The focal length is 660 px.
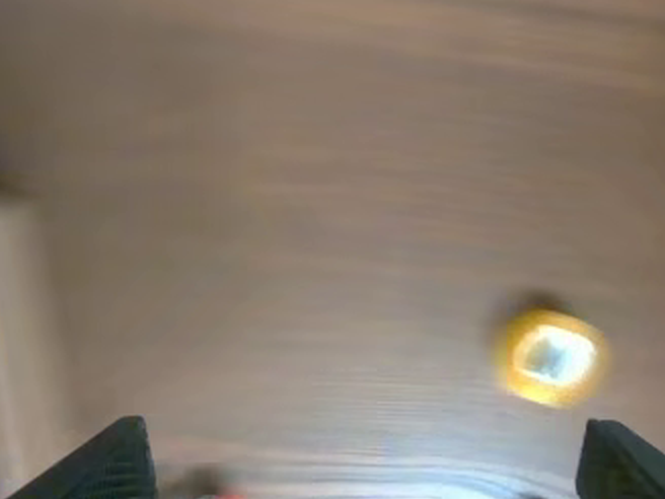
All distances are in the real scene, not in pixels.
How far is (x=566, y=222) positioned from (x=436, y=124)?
10.7 cm

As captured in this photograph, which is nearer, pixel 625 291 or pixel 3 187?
pixel 3 187

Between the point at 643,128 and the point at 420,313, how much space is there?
20.3cm

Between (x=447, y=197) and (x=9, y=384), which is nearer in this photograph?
(x=9, y=384)

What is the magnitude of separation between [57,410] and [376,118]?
0.796 ft

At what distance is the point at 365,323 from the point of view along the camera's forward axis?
39.7 centimetres

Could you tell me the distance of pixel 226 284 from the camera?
38.2cm

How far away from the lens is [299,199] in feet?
1.281

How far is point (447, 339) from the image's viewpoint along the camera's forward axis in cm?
40.6

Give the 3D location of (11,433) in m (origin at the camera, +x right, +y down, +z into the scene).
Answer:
(-0.168, 0.096, 0.362)

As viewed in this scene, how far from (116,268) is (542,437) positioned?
27.8 cm

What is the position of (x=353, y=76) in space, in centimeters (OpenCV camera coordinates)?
(1.4, -10.6, 39.7)

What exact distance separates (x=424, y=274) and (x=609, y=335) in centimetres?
13.4

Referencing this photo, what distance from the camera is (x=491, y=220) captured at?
41.2 centimetres

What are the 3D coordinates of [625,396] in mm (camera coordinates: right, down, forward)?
(194, 97, 427)

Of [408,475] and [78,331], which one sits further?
[408,475]

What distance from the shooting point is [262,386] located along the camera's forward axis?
38.5cm

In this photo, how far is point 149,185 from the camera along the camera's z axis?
1.233 ft

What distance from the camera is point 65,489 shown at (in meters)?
0.073

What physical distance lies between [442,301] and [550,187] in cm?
10.4

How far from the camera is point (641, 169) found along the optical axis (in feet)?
1.420
